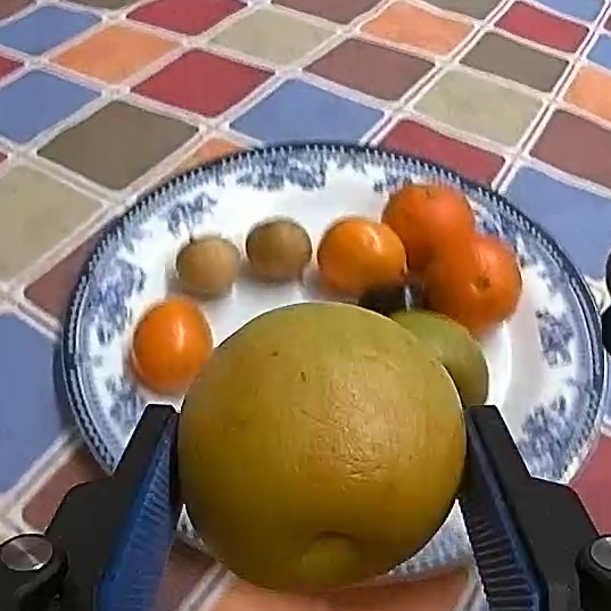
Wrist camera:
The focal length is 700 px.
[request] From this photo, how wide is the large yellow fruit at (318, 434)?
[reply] 4.6 cm
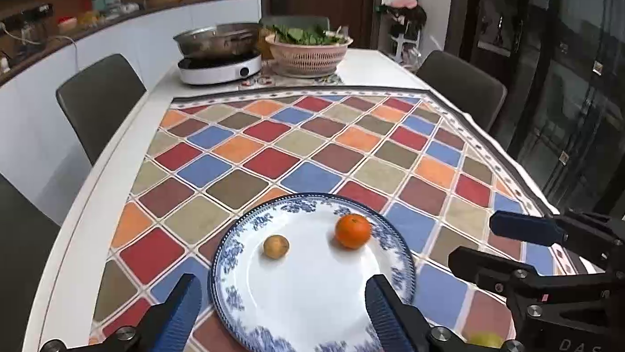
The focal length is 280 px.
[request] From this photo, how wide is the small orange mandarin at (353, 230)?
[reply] 4.0 cm
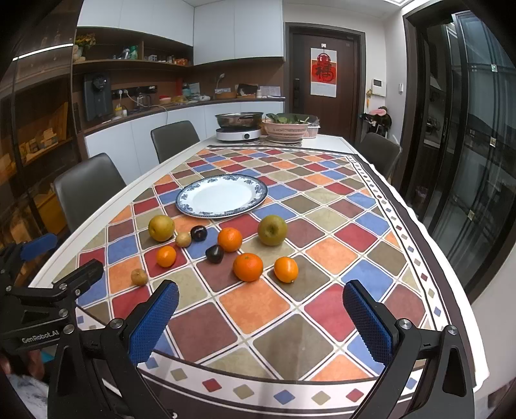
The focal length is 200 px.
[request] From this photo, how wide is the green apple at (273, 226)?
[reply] 4.8 cm
